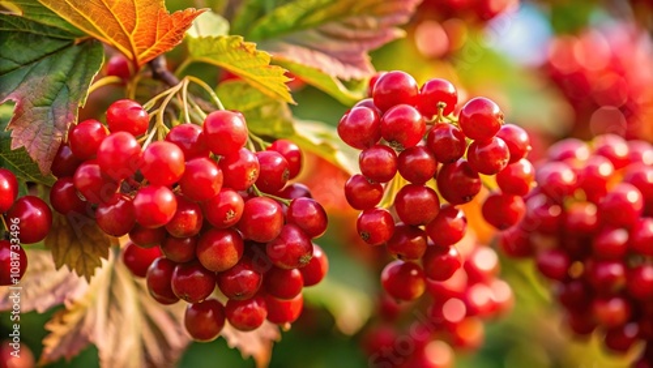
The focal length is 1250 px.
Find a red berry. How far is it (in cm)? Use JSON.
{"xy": [220, 249], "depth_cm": 25.8}
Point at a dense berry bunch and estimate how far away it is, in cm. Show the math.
Pixel: (197, 214)
Opposite edges: (69, 136), (318, 282)
Span in the image = √((318 − 69)² + (282 − 136)²) = 289 px
True span ≈ 6.0 cm
Depth = focal length × true span / span in the image = 1250 × 6.0 / 289 = 26.0 cm
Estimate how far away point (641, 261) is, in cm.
33.1
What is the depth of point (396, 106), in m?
0.267
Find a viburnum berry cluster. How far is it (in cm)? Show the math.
Pixel: (434, 191)
Opposite edges: (410, 76), (455, 342)
Span in the image = √((455 − 410)² + (342 − 76)²) = 270 px
True span ≈ 5.9 cm
Depth = focal length × true span / span in the image = 1250 × 5.9 / 270 = 27.3 cm
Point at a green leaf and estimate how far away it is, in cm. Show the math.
Pixel: (242, 63)
Opposite edges: (191, 37), (293, 101)
Span in the image = √((293 − 191)² + (101 − 37)²) = 120 px
True span ≈ 2.7 cm
Depth = focal length × true span / span in the image = 1250 × 2.7 / 120 = 28.1 cm
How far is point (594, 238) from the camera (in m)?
0.331
